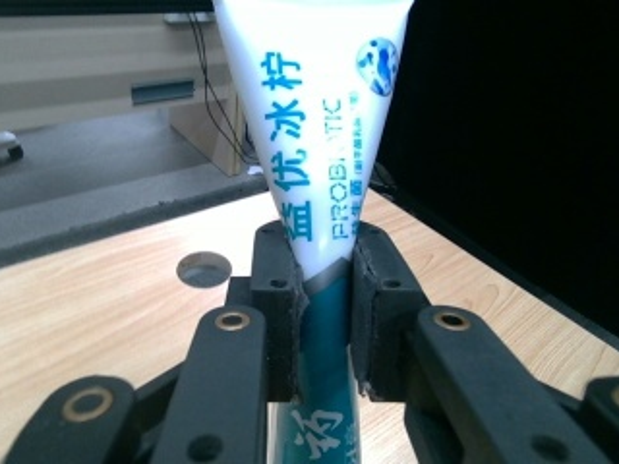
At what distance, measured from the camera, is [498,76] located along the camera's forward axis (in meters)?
0.925

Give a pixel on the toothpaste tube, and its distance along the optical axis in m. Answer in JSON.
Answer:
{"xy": [310, 163], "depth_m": 0.083}

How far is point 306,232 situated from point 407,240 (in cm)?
38.8

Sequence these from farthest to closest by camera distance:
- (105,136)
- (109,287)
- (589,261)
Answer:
(105,136) → (589,261) → (109,287)

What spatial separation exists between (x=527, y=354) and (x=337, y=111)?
1.130 ft

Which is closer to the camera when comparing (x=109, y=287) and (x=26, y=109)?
(x=109, y=287)

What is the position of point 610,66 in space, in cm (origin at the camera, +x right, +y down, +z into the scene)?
(51.4, -28.4, 76.2)

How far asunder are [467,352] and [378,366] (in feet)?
0.070

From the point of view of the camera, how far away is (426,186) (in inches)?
47.76

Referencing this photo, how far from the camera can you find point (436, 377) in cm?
6.6

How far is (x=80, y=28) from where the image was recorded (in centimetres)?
110.0

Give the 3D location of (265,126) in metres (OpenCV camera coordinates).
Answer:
(-0.009, -0.021, 0.082)

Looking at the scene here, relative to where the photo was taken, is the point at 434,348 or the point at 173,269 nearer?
the point at 434,348

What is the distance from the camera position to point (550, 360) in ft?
1.157

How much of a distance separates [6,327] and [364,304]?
32.2 centimetres

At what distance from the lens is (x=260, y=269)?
0.273ft

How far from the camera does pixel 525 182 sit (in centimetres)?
95.3

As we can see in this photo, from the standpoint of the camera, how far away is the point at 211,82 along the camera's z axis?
1.428m
